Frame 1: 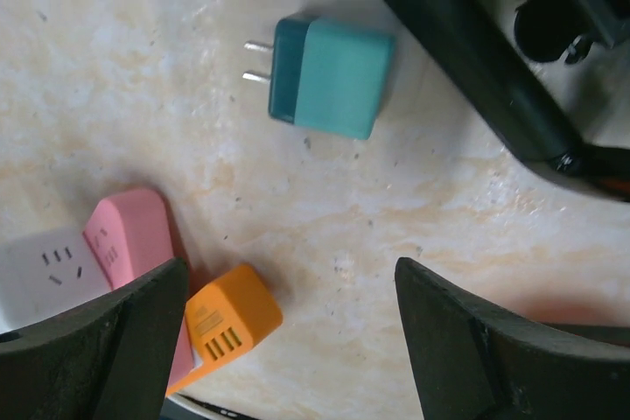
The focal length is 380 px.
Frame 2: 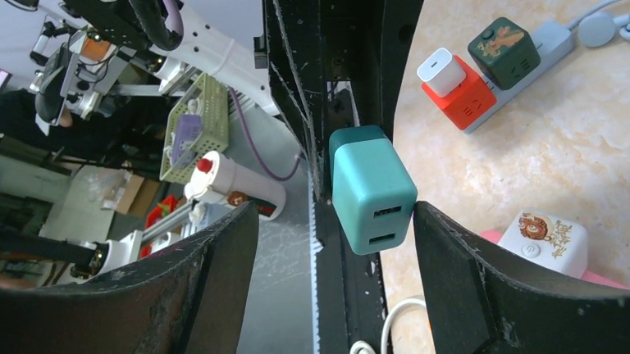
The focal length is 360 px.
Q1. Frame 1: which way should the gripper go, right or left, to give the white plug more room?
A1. right

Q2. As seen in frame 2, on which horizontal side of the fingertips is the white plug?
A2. right

